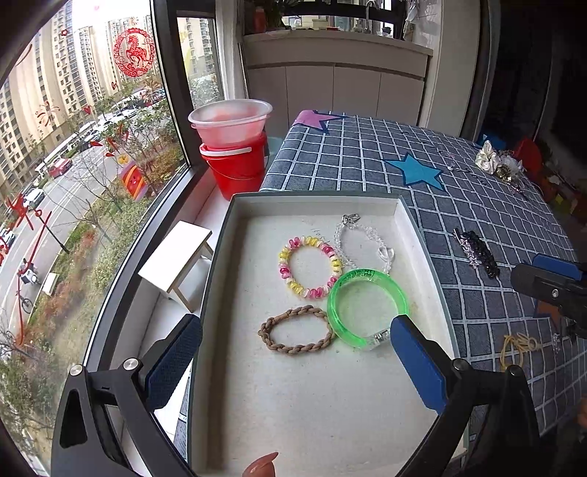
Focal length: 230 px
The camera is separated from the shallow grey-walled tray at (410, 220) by 23.2cm.
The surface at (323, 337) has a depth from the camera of 18.3cm.
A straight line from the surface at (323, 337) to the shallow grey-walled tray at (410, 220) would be 15.9cm long.
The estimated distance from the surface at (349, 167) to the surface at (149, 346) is 89.9cm.
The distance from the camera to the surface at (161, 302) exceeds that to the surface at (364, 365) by 64.4cm.
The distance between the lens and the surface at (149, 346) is 68.9cm.
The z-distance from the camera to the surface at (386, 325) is 18.6cm.
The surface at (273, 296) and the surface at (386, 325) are 10.9cm apart.
